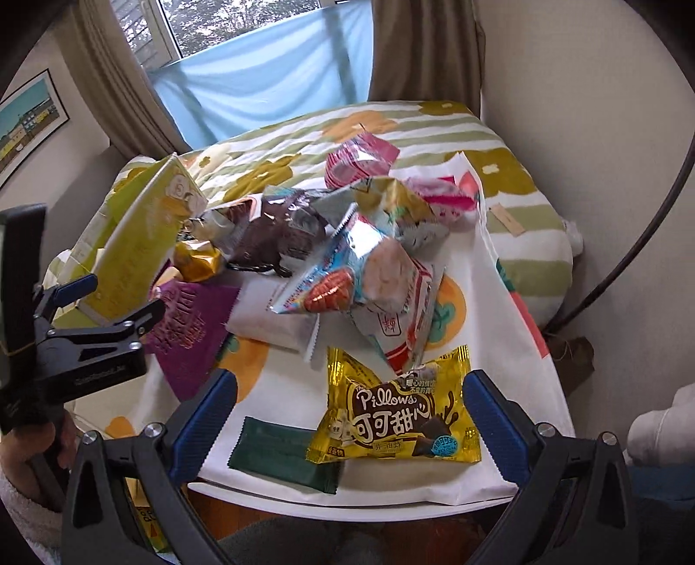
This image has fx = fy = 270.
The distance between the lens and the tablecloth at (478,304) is 219 mm.
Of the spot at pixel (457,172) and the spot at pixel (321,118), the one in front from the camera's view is the spot at pixel (457,172).
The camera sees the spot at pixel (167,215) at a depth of 309 mm.
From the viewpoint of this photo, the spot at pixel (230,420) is 210 mm away.
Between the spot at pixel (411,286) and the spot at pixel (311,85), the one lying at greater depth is the spot at pixel (311,85).
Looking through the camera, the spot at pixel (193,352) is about 222 mm away.
